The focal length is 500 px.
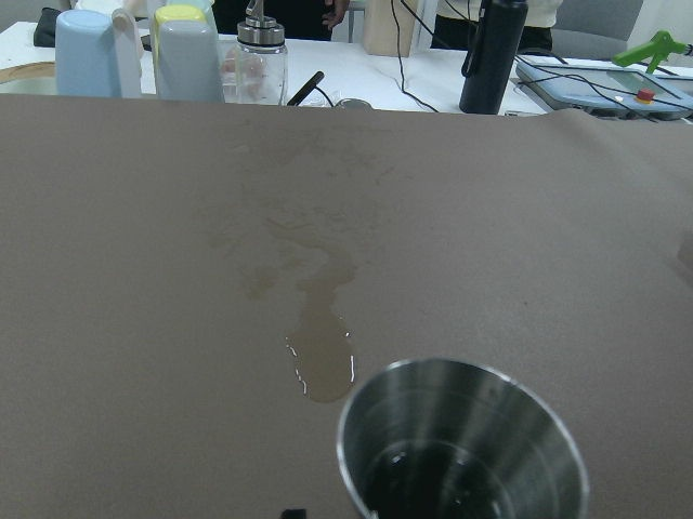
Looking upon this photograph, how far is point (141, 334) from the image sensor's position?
0.867 ft

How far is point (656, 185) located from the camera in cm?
48.1

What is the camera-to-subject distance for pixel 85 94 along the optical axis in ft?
1.750

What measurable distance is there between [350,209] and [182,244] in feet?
0.417

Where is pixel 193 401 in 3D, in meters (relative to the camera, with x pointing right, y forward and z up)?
(-0.072, 0.235, -0.065)

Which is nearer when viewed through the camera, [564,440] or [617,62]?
[564,440]

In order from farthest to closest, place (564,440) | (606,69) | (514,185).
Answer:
(606,69), (514,185), (564,440)

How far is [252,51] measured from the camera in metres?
0.553

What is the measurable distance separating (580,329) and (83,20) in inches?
21.31

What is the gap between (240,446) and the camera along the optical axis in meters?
0.220

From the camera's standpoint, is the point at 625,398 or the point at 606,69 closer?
the point at 625,398

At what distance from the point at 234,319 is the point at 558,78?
0.965 m

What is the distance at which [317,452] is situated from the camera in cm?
22.2

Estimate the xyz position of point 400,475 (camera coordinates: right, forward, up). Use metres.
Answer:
(0.013, 0.125, -0.053)

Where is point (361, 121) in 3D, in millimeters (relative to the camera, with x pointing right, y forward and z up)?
(15, 526, 147)

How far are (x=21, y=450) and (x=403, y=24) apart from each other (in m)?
1.074

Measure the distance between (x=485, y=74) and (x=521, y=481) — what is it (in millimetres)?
829

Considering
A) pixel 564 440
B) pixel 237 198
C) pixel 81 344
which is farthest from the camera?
pixel 237 198

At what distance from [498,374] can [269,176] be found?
33.1cm

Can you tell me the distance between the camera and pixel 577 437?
0.243 meters

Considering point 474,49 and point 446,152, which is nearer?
point 446,152

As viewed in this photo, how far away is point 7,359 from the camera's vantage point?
0.242 metres

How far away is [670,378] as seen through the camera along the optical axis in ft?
0.920
